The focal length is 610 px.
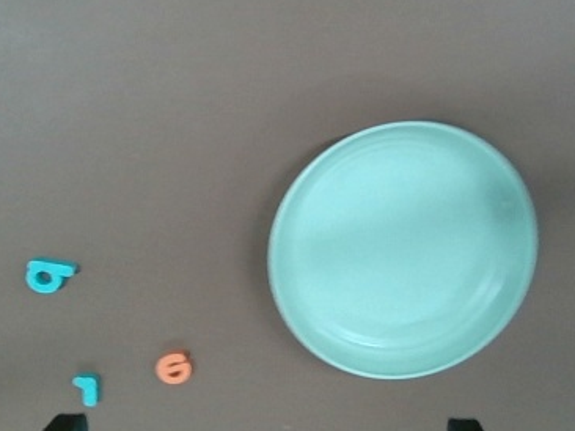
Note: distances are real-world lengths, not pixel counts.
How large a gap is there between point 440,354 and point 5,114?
0.368m

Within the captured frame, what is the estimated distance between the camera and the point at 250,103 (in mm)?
433

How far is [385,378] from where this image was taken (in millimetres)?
498

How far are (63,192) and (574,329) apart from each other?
1.374 ft

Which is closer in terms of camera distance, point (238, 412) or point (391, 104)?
point (391, 104)

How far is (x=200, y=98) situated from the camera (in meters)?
0.431

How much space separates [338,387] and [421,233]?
14.6 cm

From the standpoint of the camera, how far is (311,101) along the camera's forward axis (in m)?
0.435

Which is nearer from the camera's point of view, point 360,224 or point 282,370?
point 360,224

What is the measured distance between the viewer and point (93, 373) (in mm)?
483

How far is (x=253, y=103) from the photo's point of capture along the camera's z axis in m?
0.433

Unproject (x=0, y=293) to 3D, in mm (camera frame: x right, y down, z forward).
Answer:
(-213, 58, 461)

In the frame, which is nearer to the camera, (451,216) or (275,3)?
(275,3)

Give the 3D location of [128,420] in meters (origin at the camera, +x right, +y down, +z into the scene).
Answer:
(-0.128, 0.165, 0.496)

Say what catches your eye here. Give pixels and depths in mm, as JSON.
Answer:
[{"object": "pale green plate", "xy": [404, 249], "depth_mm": 463}]

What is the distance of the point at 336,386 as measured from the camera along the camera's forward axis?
0.498 m

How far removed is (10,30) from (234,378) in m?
0.303

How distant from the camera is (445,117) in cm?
44.3
